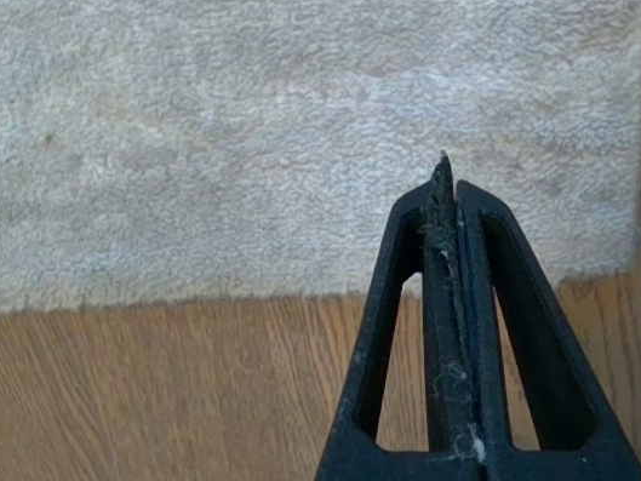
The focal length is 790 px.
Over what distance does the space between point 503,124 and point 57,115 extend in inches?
9.91

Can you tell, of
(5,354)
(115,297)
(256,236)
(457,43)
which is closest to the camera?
(457,43)

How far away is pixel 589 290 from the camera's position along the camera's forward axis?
47.8 cm

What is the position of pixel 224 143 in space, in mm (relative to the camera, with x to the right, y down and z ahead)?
(-53, -55, 455)

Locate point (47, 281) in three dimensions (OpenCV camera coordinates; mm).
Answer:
(-169, 26, 505)

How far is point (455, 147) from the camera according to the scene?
434 millimetres

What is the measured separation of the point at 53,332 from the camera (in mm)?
530

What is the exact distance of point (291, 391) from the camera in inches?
20.80

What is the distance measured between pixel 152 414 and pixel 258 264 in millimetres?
149

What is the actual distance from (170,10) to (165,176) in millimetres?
94

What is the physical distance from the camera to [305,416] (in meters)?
0.536

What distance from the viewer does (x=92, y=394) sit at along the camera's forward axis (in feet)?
1.797

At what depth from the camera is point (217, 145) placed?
1.498 ft

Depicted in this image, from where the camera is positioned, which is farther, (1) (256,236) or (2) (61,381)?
(2) (61,381)

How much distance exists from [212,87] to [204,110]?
0.014m

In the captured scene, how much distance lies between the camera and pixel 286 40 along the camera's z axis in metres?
0.428

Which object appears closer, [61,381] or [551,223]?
[551,223]

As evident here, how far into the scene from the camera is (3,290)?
0.513 meters

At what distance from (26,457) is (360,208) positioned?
0.316 metres

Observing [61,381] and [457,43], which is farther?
[61,381]

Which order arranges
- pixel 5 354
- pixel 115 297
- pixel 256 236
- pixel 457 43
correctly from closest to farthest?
pixel 457 43
pixel 256 236
pixel 115 297
pixel 5 354

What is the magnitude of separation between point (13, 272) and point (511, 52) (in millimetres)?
329

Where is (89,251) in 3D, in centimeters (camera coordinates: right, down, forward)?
(-14.0, 0.7, 49.3)
